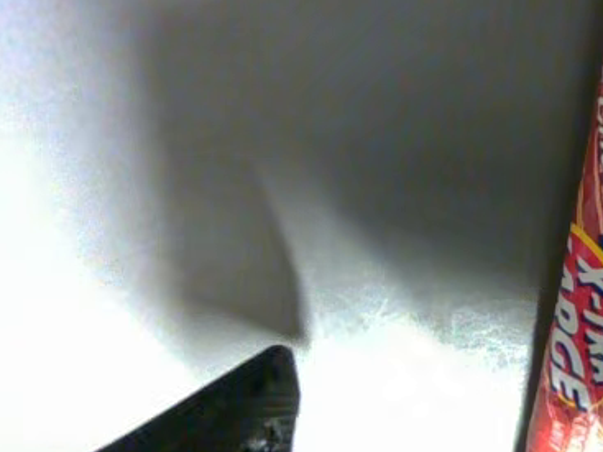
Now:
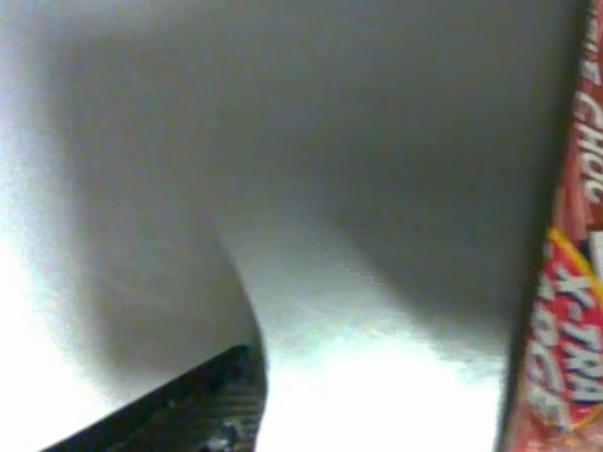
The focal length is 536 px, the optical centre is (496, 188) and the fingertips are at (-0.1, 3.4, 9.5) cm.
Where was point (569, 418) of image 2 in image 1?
[590, 399]
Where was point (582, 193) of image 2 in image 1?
[601, 191]
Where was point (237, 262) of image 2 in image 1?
[291, 245]
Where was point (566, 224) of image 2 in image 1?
[586, 220]
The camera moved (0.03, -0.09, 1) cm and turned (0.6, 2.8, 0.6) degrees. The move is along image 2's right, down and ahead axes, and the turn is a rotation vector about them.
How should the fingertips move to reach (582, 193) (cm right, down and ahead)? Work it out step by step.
Match in image 1: (601, 191)
Lens distortion: small
Corrected for the turn = (601, 191) rotated by (-0.6, -2.8, -0.6) degrees = (574, 196)
Parallax in x = 574 − 582 = -8 px, too small to triangulate
Depth by eye ≈ 8.0 cm
Right of the camera = (x − centre x) × depth ÷ focal length = (582 − 496) × 8.0 ÷ 536 = 1.3 cm
Down from the camera = (y − centre y) × depth ÷ focal length = (193 − 188) × 8.0 ÷ 536 = 0.1 cm
Offset = (right, down, depth) − fingertips = (1.3, 0.1, 8.0) − (-0.1, 3.4, 9.5) = (1.4, -3.3, -1.5) cm
Between the fingers? no
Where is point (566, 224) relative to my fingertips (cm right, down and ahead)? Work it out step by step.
Match in image 1: (586, 220)
Lens distortion: small
Corrected for the turn = (586, 220) rotated by (-0.6, -2.8, -0.6) degrees = (560, 225)
Parallax in x = 560 − 566 = -6 px, too small to triangulate
Depth by eye ≈ 8.2 cm
Right of the camera = (x − centre x) × depth ÷ focal length = (566 − 496) × 8.2 ÷ 536 = 1.1 cm
Down from the camera = (y − centre y) × depth ÷ focal length = (224 − 188) × 8.2 ÷ 536 = 0.6 cm
Offset = (right, down, depth) − fingertips = (1.1, 0.6, 8.2) − (-0.1, 3.4, 9.5) = (1.2, -2.8, -1.3) cm
Between the fingers? no
